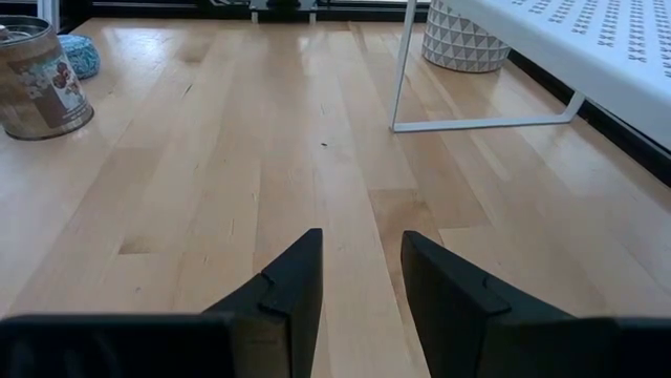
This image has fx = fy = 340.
Forward gap along the approach axis between gripper tips and the can at (45, 106)? Say it as you would aloud. twenty-two centimetres
side-to-side offset of the can at (45, 106) from fingertips
Say it as you would aloud. left by twenty-eight centimetres
Say whether I should move up or down, in my camera's view, to point at the can at (45, 106). up
